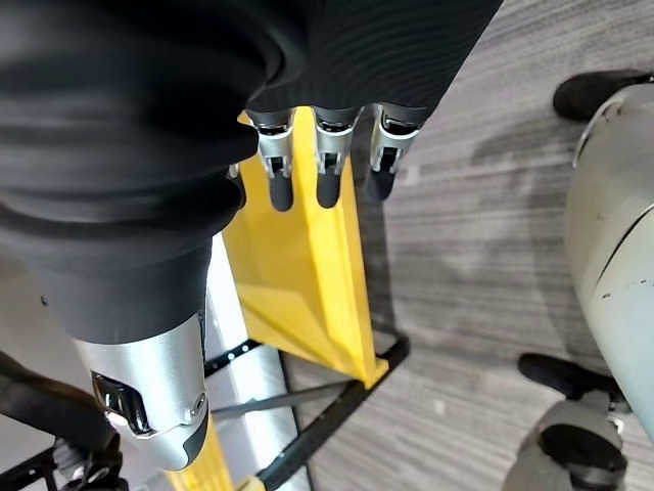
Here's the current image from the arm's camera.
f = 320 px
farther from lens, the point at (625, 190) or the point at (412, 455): the point at (412, 455)
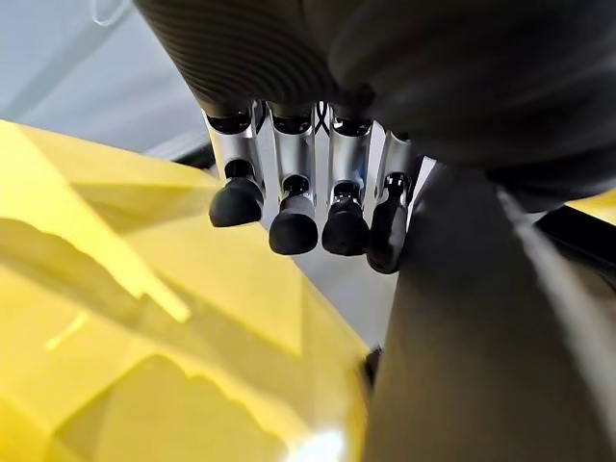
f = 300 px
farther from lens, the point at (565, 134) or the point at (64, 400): the point at (64, 400)
